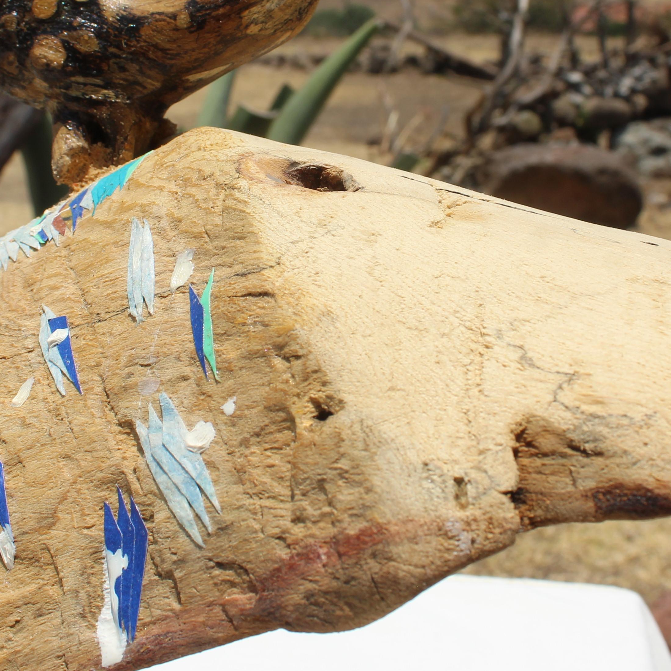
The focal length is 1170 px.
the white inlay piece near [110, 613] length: 3.3 cm
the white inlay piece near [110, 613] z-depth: 34.4 cm
